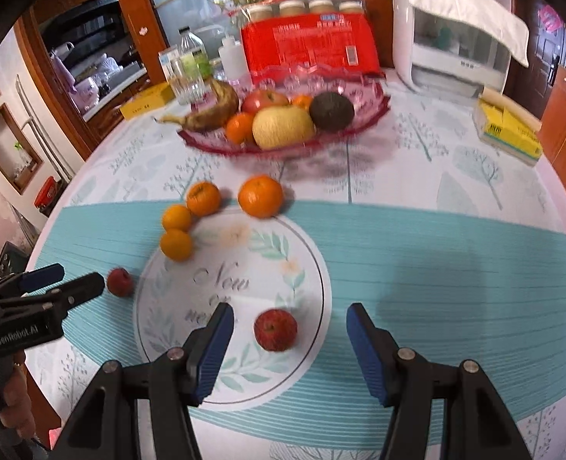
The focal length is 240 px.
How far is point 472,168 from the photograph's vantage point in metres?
0.245

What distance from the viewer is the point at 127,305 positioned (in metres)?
0.211

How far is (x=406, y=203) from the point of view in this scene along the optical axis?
229 mm

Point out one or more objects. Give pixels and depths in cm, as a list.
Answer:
- blurred pink bowl (370, 107): 25.9 cm

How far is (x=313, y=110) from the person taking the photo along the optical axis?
261 millimetres

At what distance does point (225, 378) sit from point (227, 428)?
46 mm

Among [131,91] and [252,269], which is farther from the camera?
[131,91]

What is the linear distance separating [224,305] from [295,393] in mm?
103

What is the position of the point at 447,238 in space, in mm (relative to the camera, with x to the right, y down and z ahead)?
(167, 6, 198)

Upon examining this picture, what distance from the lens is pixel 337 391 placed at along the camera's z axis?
0.144 meters

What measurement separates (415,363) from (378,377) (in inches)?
0.56

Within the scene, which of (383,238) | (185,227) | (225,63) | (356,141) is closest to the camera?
(383,238)

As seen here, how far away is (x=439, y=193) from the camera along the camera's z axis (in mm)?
230

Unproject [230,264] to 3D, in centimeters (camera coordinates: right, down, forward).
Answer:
(-5.0, 3.3, 22.1)

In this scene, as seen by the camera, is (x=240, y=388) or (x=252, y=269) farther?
(x=252, y=269)

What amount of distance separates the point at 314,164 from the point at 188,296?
207 mm

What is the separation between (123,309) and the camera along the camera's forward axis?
0.686 feet

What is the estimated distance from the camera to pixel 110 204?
1.051ft
